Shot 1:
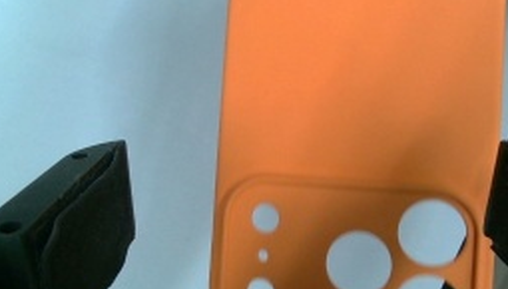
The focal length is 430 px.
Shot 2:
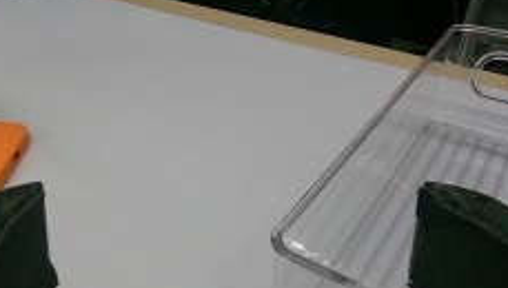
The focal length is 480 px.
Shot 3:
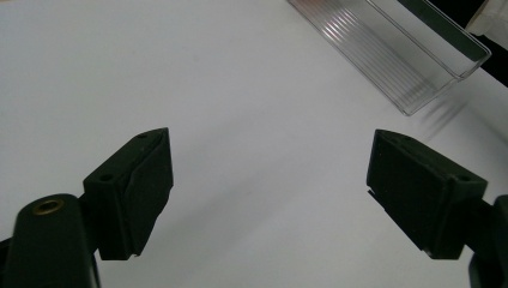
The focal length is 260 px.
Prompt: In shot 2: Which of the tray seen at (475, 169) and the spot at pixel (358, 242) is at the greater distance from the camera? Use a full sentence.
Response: Comparing the spot at pixel (358, 242) and the tray seen at (475, 169), the more distant object is the tray seen at (475, 169).

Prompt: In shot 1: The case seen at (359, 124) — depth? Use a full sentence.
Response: Measured from the camera, the case seen at (359, 124) is 111 mm away.

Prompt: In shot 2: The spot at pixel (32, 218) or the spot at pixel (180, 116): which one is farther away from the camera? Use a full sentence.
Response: Comparing how far the spot at pixel (32, 218) and the spot at pixel (180, 116) are from the camera, the farther is the spot at pixel (180, 116).

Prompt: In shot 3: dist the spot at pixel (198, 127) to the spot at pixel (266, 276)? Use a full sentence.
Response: The 3D distance between the spot at pixel (198, 127) and the spot at pixel (266, 276) comes to 142 mm.

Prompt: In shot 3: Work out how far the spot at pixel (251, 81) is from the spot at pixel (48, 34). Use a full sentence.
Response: The spot at pixel (251, 81) and the spot at pixel (48, 34) are 211 mm apart.

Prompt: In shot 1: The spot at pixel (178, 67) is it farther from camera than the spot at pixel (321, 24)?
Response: yes

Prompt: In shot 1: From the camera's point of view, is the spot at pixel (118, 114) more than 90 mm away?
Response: yes

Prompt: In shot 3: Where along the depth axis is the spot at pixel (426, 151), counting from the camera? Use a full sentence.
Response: Seen from the camera, the spot at pixel (426, 151) lies at a depth of 81 mm.

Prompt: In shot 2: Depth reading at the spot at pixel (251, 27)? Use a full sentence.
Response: The depth of the spot at pixel (251, 27) is 605 mm.

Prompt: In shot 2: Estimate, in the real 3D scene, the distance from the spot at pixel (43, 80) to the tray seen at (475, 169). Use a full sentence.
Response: A string stretched from the spot at pixel (43, 80) to the tray seen at (475, 169) would measure 351 mm.

